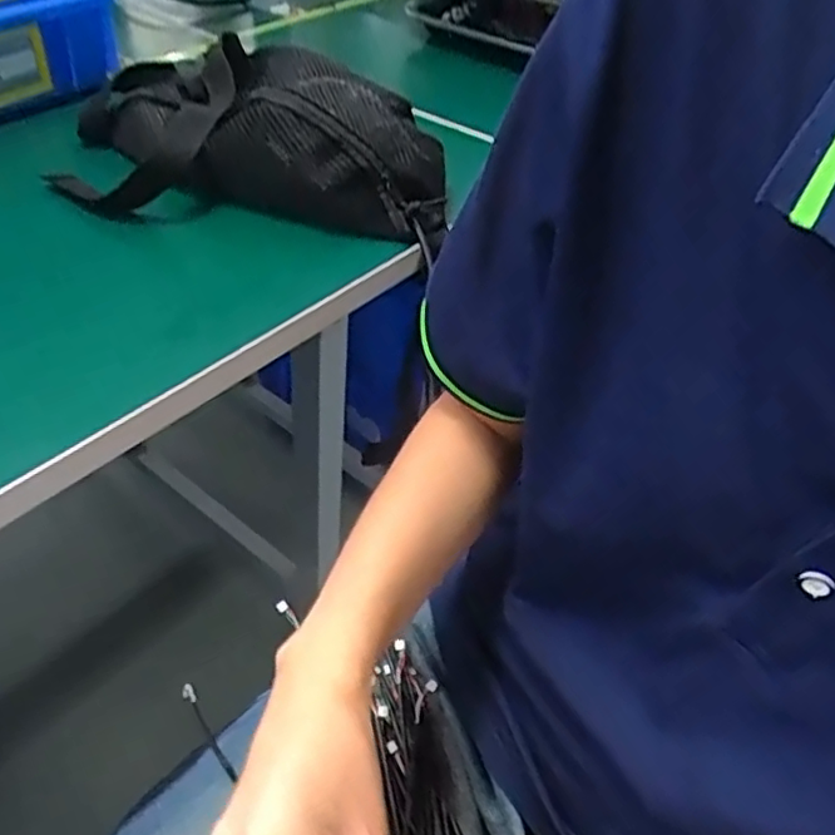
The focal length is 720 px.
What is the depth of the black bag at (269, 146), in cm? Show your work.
Endpoints: (44, 176), (446, 230)
Physical size ≈ 28.7 cm
Size in the image = √((446 − 44)² + (230 − 176)²) = 406 px
Depth = focal length × physical size ÷ size in the image = 720 × 28.7 ÷ 406 = 50.9 cm
